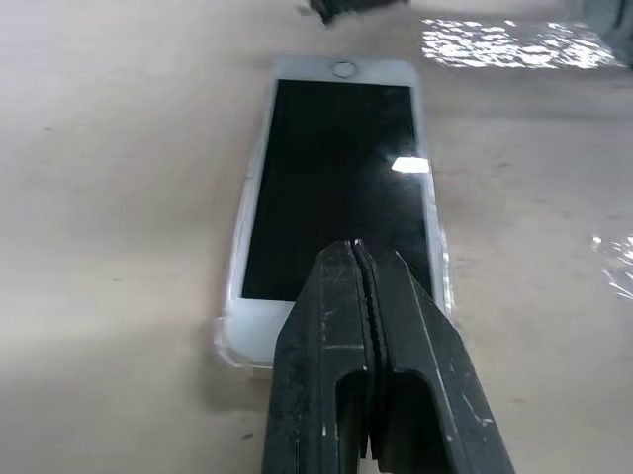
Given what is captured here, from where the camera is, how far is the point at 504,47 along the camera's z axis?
186 millimetres

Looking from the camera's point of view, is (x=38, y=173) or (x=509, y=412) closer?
(x=509, y=412)

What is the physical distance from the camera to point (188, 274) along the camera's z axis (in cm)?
11.0

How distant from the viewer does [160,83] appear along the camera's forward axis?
0.534 feet

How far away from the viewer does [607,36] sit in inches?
7.43

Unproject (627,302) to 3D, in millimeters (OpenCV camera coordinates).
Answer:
(86, 18, 107)

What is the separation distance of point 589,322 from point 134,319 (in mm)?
121

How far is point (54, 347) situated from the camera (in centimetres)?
9.7

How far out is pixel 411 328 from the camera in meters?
0.063

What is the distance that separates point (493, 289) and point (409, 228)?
2.9 centimetres

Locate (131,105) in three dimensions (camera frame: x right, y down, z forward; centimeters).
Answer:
(-7.4, -5.3, 15.4)

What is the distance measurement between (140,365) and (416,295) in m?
0.069

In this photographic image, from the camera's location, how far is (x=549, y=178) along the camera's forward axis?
13.5 cm

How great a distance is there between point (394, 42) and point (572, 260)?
0.420 feet

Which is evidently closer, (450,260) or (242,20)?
(450,260)

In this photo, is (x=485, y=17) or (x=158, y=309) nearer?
(x=158, y=309)

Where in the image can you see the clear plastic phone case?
(230,341)

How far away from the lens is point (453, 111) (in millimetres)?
155
